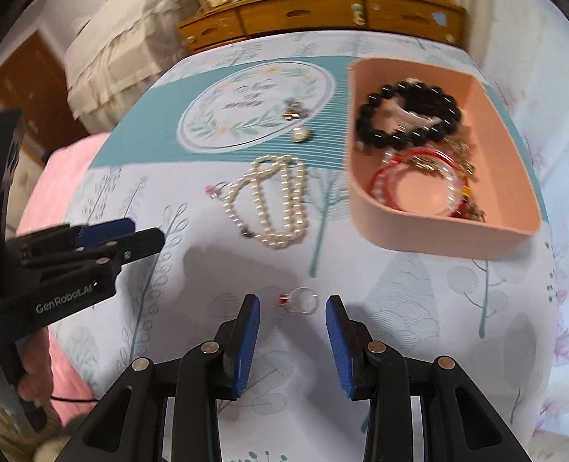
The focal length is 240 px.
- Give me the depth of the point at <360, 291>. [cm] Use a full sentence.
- Measured from the camera, the point at <360, 291> is 13.5 centimetres away.
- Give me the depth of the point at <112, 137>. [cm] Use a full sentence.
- Measured from the camera, the point at <112, 137> is 35.6 centimetres away.
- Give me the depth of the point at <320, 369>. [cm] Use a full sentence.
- Measured from the camera, the point at <320, 369> is 12.0 centimetres away.
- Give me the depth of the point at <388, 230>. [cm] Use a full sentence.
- Measured from the camera, the point at <388, 230> is 12.1 centimetres away.
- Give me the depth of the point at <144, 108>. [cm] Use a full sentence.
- Measured from the camera, the point at <144, 108> is 36.1 centimetres away.
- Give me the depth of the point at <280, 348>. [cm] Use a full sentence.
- Measured from the camera, the point at <280, 348> is 13.1 centimetres away.
